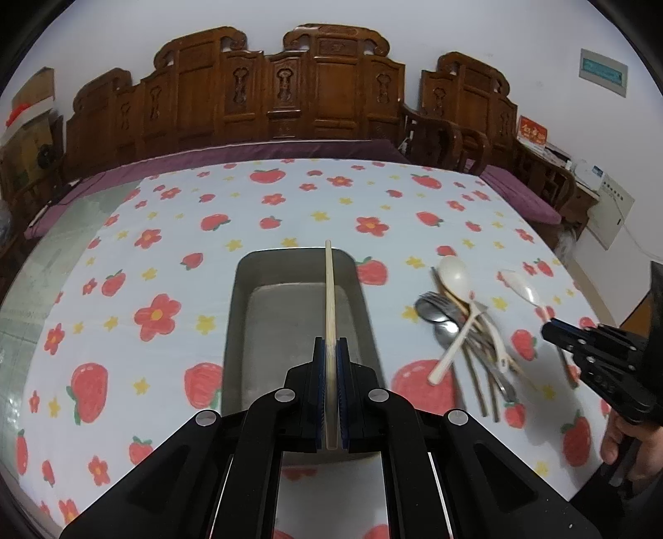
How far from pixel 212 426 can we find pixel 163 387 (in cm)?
20.7

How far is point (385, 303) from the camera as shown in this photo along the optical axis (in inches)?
11.72

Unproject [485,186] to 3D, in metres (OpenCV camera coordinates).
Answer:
(0.462, -0.285, 0.624)

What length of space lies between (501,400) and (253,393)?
0.260m

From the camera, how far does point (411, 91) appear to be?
1.036 metres

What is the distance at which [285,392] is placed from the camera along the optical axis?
77 mm

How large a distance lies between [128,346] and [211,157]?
957 mm

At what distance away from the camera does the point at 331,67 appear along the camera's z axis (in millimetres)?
910

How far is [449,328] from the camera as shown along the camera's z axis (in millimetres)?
267

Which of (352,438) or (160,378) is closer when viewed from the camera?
(352,438)

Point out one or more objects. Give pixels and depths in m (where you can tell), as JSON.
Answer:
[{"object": "empty metal tray", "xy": [240, 315], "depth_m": 0.243}, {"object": "white cloth", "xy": [124, 257], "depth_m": 0.320}, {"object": "pale wooden chopstick", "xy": [330, 290]}]

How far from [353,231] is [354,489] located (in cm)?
34.1

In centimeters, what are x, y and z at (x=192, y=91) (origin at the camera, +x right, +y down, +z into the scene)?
(-69.6, -95.9, 86.5)

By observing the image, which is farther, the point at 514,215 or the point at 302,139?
the point at 302,139

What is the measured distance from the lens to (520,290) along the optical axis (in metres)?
0.330

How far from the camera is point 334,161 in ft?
1.975

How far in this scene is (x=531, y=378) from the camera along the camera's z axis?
228 millimetres

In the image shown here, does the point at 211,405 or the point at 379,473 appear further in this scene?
the point at 211,405
